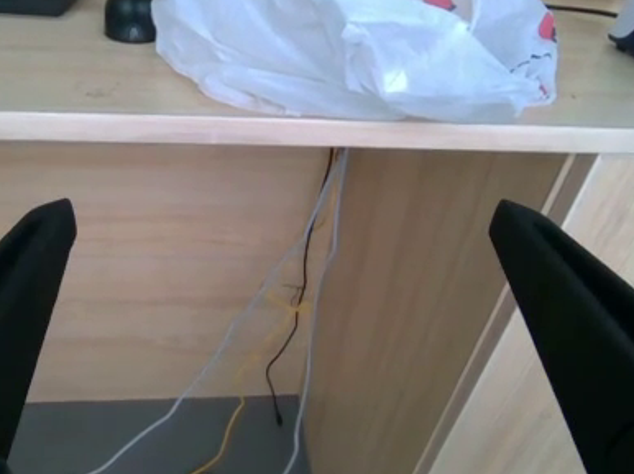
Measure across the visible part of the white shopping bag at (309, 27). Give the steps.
Actual size ≈ 28.9 cm
Edge pixels: (156, 27), (552, 27)
Size in the image = 552 - 156 = 396 px
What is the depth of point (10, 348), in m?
0.094
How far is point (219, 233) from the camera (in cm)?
90.0
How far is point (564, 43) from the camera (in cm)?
48.7
